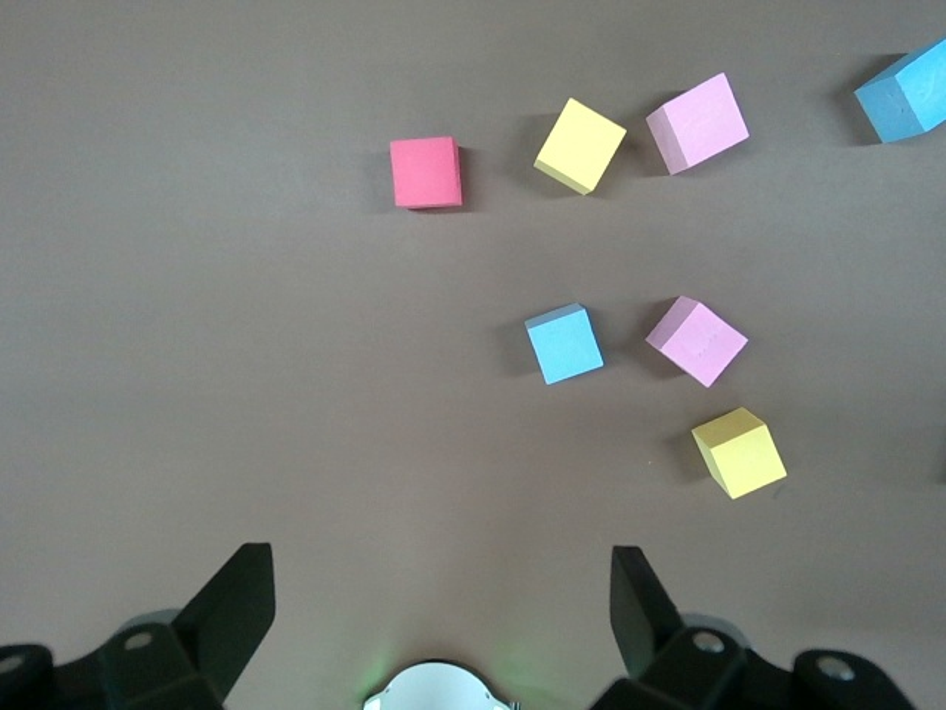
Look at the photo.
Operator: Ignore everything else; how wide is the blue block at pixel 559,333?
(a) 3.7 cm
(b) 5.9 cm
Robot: (b)
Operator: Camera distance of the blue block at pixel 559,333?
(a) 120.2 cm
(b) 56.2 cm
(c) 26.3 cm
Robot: (b)
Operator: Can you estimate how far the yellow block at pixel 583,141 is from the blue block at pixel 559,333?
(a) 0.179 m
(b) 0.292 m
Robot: (a)
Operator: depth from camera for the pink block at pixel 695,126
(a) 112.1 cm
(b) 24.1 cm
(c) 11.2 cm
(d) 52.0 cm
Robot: (d)
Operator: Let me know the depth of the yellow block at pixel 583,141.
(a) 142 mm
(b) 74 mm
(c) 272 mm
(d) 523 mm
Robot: (d)
